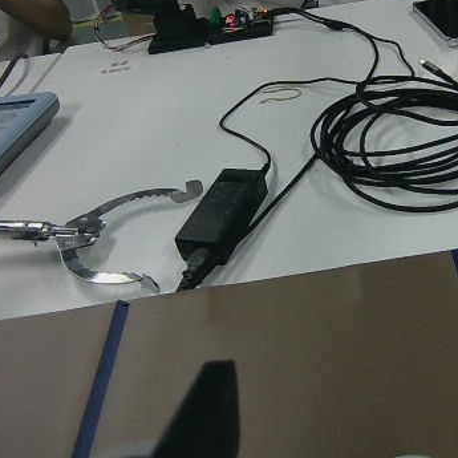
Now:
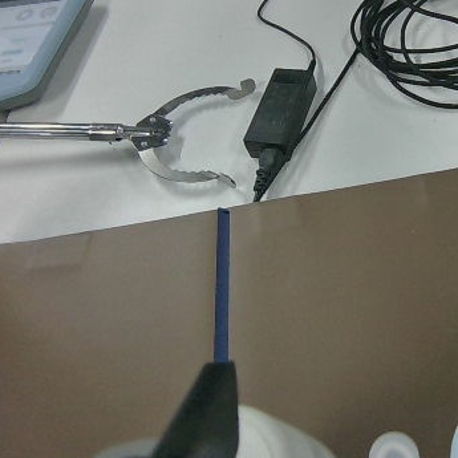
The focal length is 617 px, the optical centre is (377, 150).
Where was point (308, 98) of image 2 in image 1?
[256, 201]
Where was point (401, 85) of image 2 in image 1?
[358, 188]
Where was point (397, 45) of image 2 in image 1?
[356, 149]
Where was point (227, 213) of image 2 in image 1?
[126, 305]
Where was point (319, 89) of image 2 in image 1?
[269, 192]
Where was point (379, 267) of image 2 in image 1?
[292, 369]
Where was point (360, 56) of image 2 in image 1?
[318, 161]
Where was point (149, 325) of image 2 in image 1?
[0, 436]
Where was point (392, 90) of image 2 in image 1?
[348, 194]
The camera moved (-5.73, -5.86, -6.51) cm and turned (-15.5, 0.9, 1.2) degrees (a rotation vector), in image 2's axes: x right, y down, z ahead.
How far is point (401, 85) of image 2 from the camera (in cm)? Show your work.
Match in image 1: (358, 188)
Lens distortion: small
Without the rotation = (358, 188) rotated by (15.5, -0.9, -1.2) degrees = (347, 20)
Parallax in y = 20 - 85 = -65 px
Pixels from centre = 20 - 150 = -130 px
Depth = (focal length × move down - pixels from centre × move ahead) / parallax = (617 × (-5.86) - (-130) × (-6.51)) / (-65) = (-3615.62 - 846.3) / (-65) = -4461.92 / (-65) = 68.6 cm
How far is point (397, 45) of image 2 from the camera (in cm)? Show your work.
Match in image 1: (356, 149)
Lens distortion: small
Without the rotation = (356, 149) rotated by (15.5, -0.9, -1.2) degrees = (343, -22)
Parallax in y = -22 - 45 = -67 px
Pixels from centre = -22 - 150 = -172 px
Depth = (focal length × move down - pixels from centre × move ahead) / parallax = (617 × (-5.86) - (-172) × (-6.51)) / (-67) = (-3615.62 - 1119.72) / (-67) = -4735.34 / (-67) = 70.7 cm
